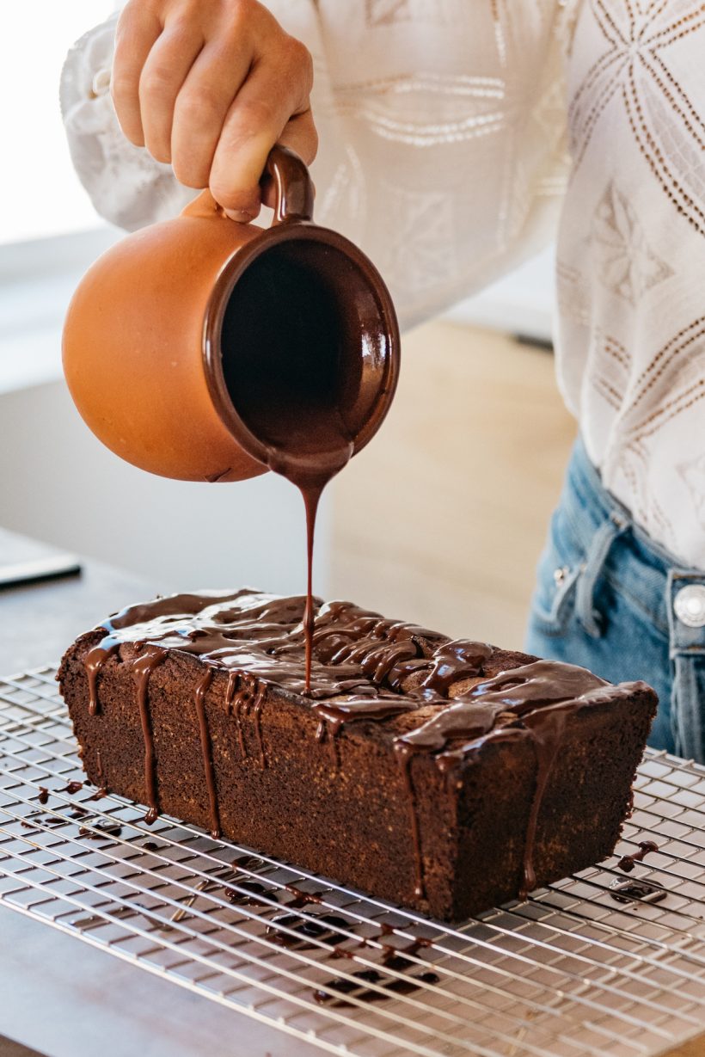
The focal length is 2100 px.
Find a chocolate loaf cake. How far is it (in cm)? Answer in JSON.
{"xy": [358, 746], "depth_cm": 77.6}
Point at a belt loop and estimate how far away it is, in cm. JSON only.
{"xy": [595, 570], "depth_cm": 94.9}
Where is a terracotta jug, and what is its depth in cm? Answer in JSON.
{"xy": [229, 337], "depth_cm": 76.6}
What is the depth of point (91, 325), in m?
0.764
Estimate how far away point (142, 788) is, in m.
0.856
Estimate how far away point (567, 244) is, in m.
0.947
